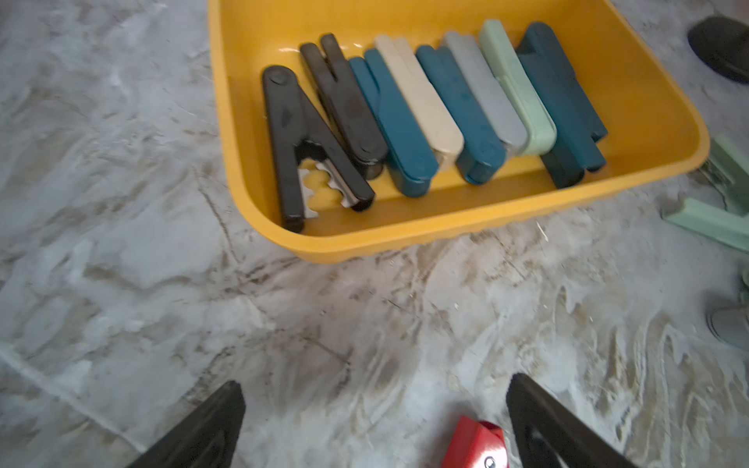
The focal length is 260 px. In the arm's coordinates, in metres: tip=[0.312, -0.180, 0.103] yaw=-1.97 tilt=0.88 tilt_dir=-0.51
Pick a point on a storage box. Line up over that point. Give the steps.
Storage box: pixel (656, 143)
Spot straight below the gripper: (352, 379)
Gap right in the picture ≈ 0.252 m
Gap up in the picture ≈ 0.170 m
Picture right, in the arm's axes = (cos(yaw), sin(yaw)) = (cos(-1.97), sin(-1.97)) = (-0.389, -0.921)
Picture up, in the arm's axes = (-sin(yaw), cos(yaw)) = (0.921, -0.389)
Move = gap right × picture right + gap up × picture up = 0.252 × (-0.389, -0.921) + 0.170 × (0.921, -0.389) = (0.059, -0.298) m
Target = tip + move = (0.312, -0.180) + (0.059, -0.298) = (0.371, -0.478) m
Distance to move = √(0.059² + (-0.298)²) = 0.304 m
Lined up before moving (within 0.02 m)? 0.304 ≥ 0.02, so no
